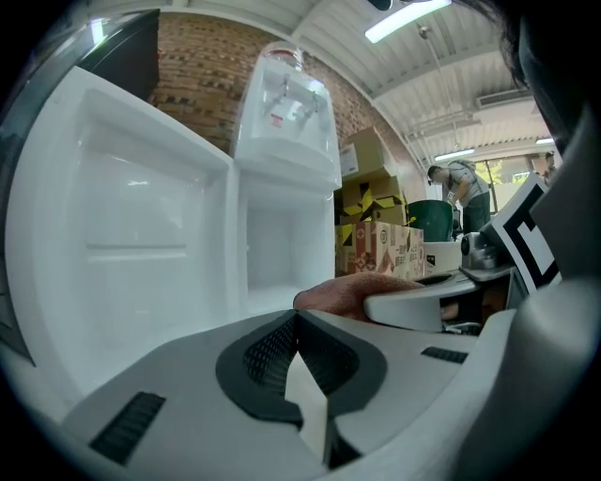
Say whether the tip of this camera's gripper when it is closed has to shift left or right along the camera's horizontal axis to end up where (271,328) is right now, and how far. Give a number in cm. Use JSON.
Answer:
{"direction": "left", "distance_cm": 2.6}

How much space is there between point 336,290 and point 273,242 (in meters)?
0.38

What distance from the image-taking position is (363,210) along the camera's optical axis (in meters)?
0.65

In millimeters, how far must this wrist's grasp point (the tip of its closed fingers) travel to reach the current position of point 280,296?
302

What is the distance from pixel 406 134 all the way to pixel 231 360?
159.49 inches

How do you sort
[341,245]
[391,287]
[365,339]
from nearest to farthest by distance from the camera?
1. [365,339]
2. [391,287]
3. [341,245]

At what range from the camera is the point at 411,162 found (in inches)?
102.82

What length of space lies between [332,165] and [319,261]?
277mm

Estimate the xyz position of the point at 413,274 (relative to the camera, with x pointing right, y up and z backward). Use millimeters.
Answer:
(621, -190, -657)

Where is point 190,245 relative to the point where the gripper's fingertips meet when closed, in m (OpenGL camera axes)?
(-0.182, 0.046, -0.078)

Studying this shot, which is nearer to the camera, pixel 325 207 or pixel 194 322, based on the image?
pixel 194 322

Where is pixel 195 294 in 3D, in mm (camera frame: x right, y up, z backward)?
(-174, -89, -193)

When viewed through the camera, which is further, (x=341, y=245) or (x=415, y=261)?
(x=415, y=261)

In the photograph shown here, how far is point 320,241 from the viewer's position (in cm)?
42.2

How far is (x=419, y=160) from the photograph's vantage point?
283.3 centimetres

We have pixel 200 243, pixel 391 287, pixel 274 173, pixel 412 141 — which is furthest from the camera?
pixel 412 141

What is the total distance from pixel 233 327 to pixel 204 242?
7.36 inches

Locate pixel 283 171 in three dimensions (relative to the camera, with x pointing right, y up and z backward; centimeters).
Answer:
(-4.1, 15.3, -29.3)

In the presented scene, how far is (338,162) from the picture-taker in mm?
381

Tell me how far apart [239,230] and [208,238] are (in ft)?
0.21

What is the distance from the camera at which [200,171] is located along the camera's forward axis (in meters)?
0.19

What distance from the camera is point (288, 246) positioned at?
0.53 metres

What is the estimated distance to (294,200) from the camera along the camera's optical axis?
411 mm

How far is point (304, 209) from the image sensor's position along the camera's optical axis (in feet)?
1.56

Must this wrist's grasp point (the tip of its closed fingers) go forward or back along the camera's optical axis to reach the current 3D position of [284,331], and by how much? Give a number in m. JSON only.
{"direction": "back", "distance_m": 0.026}

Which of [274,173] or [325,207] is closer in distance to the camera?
[274,173]

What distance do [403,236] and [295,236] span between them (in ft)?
1.59
